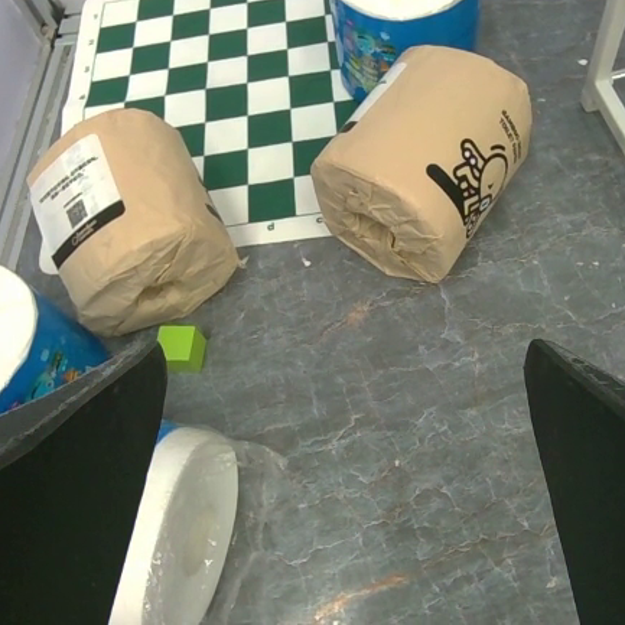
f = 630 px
In the photo, the small green block is found to the left of the gripper.
The left/right displacement of the tan paper-wrapped roll at (413, 171) relative to the tool tip is 3.7 cm right.
For alignment with the barcode label at (77, 212), the direction of travel is left.
Only counting the approach direction, the tan paper-wrapped roll at (413, 171) is forward of the fingertip plane by 19.8 cm.
The fingertips would draw level with the barcode label at (77, 212) after a forward move of 19.6 cm.
